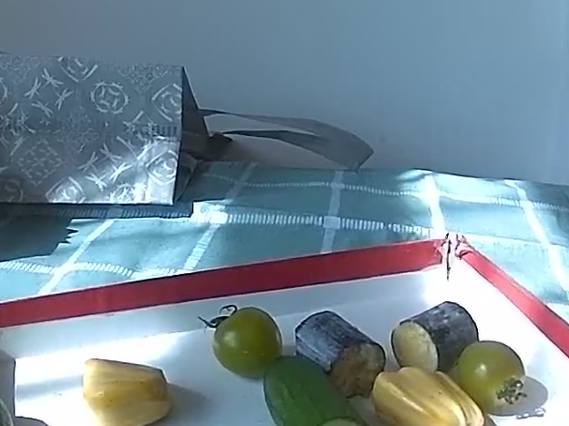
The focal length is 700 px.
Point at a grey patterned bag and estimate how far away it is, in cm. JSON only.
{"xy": [81, 133], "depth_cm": 57.2}
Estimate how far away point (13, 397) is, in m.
0.348
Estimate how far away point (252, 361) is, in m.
0.347
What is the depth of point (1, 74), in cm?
56.1
